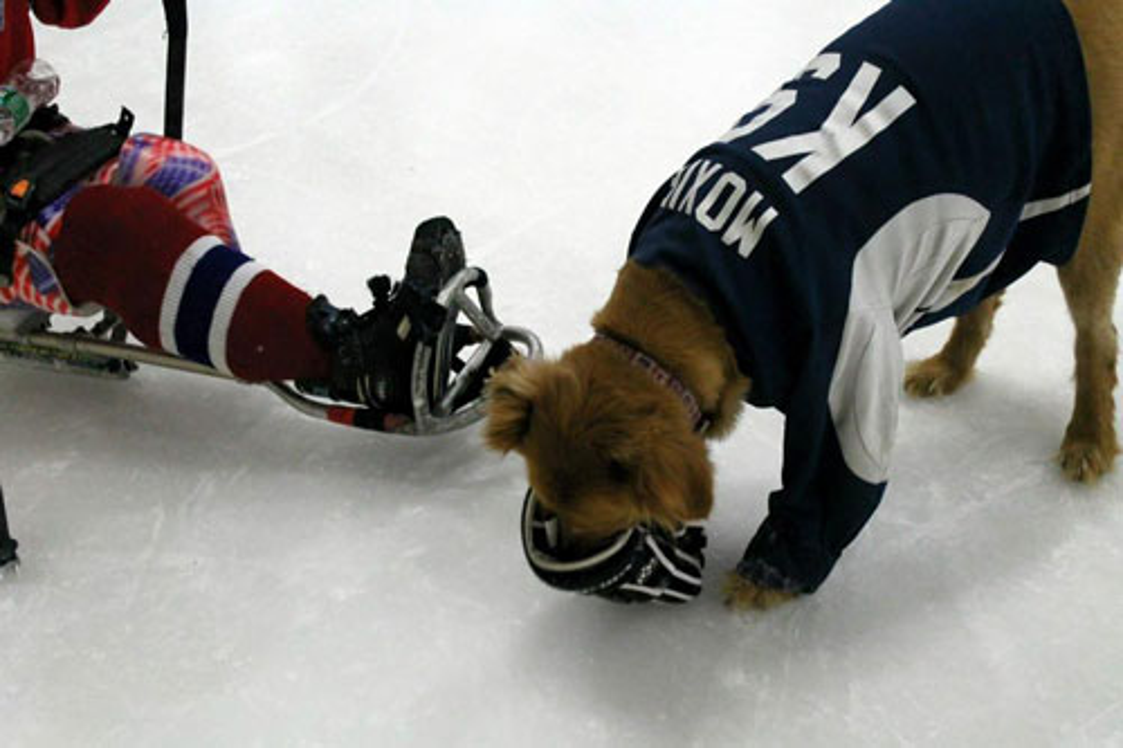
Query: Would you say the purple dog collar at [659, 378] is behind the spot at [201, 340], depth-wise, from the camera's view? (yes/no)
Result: no
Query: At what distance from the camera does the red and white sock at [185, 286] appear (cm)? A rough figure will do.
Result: Close to 196 cm.
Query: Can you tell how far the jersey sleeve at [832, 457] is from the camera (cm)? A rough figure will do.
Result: The camera is 178 cm from the jersey sleeve at [832, 457].
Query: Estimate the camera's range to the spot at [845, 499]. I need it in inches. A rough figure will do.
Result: It's roughly 71 in from the lens.
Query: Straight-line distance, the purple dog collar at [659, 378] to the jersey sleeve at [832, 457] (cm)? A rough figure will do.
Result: They're about 23 cm apart.
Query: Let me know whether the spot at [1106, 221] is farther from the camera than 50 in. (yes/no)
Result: yes
